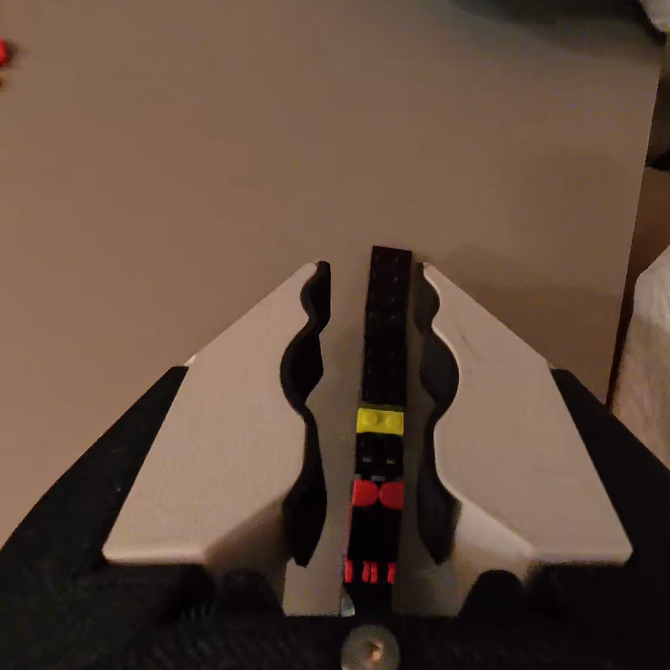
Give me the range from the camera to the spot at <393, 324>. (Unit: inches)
7 in
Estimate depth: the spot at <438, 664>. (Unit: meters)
0.05 m
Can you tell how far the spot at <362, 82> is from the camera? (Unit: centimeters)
22 cm
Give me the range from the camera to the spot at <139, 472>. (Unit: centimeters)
8 cm
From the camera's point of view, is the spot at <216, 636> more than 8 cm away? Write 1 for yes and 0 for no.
0
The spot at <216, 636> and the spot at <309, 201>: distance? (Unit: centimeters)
17 cm
